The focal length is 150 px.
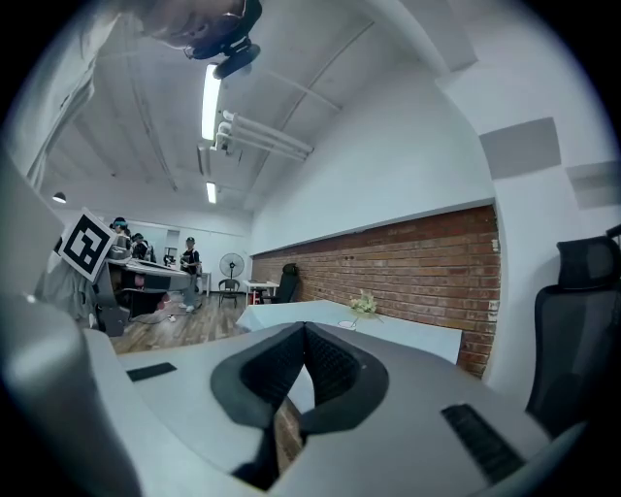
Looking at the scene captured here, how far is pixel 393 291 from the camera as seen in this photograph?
3.034 ft

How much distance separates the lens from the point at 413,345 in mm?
491

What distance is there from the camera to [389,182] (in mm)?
899

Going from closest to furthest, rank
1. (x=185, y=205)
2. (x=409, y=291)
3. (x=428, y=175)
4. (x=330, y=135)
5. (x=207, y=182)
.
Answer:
(x=428, y=175), (x=409, y=291), (x=330, y=135), (x=207, y=182), (x=185, y=205)

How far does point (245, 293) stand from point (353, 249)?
4101mm

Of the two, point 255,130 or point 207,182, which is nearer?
point 255,130

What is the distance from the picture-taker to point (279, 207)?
2.761 meters

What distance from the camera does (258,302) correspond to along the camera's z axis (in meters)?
2.201

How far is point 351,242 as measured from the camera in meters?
1.332

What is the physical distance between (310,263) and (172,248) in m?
4.855

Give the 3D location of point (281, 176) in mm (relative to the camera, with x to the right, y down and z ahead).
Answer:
(-581, -1581, 2975)

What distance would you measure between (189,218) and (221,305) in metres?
3.139

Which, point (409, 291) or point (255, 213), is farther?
point (255, 213)

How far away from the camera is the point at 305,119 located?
1744 millimetres

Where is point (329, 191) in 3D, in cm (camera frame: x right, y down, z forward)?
(22.4, -60.5, 148.9)

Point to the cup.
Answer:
(347, 326)

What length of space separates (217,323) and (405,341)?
8.955 feet

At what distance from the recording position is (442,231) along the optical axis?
69.4 cm
